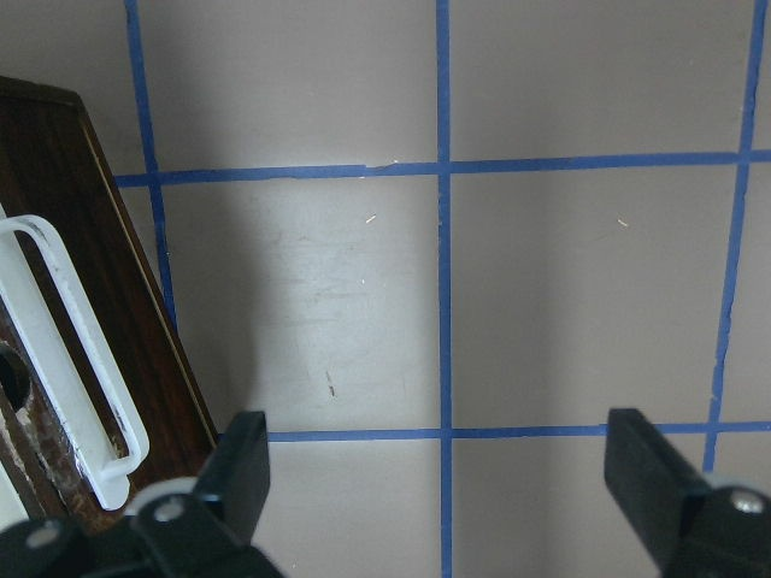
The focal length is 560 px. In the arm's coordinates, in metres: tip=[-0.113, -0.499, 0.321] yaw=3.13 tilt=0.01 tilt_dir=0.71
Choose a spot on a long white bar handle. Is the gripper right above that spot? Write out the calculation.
Long white bar handle: at (105, 470)
Where the gripper would land: (420, 252)
Offset right in the picture ≈ -0.194 m
Offset up in the picture ≈ -0.106 m
Picture right, in the arm's axes = (cos(yaw), sin(yaw)) = (cos(3.13), sin(3.13)) = (-1.000, 0.012)
Picture up, in the arm's axes = (-sin(yaw), cos(yaw)) = (-0.012, -1.000)
Move = offset right * picture right + offset up * picture up = -0.194 * (-1.000, 0.012) + (-0.106) * (-0.012, -1.000) = (0.195, 0.104) m
Target = tip + move = (-0.113, -0.499) + (0.195, 0.104) = (0.082, -0.395) m
Length of the move = sqrt(0.195^2 + 0.104^2) = 0.221 m
Lined up (within 0.02 m)? 0.221 >= 0.02, so no
